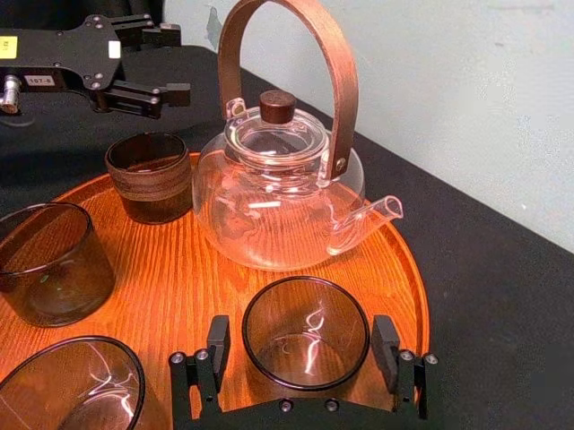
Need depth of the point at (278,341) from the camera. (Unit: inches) About 8.4 inches.
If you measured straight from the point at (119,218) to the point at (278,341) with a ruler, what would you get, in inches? About 8.2 inches.
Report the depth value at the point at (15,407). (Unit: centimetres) About 16.0 centimetres.
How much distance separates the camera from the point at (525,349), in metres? About 0.243 metres.
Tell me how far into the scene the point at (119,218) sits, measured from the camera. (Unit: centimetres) About 33.0 centimetres.
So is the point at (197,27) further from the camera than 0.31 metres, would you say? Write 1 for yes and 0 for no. 1
